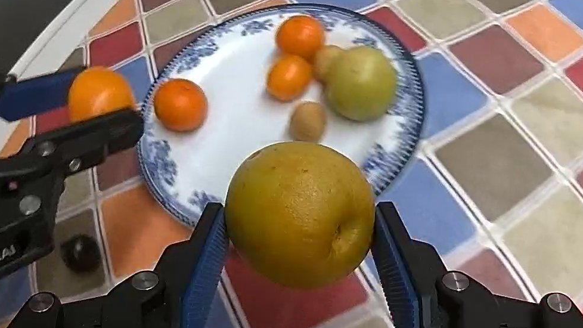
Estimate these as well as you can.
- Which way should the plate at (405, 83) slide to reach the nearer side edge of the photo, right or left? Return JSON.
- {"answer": "right"}
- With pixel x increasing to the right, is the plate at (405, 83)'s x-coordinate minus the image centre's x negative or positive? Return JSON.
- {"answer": "positive"}
